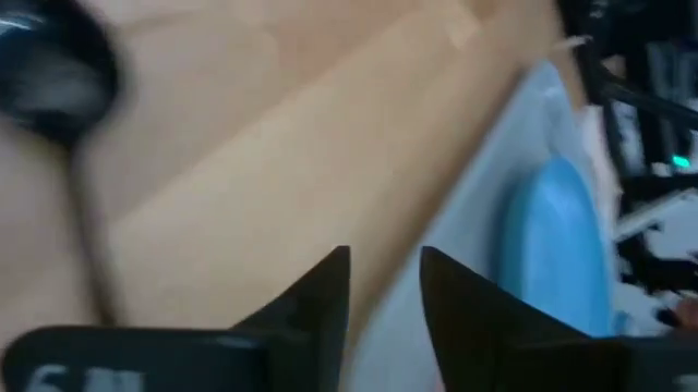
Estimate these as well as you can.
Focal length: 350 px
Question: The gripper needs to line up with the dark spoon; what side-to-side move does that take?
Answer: left: 102 mm

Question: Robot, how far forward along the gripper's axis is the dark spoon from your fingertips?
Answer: 20 mm

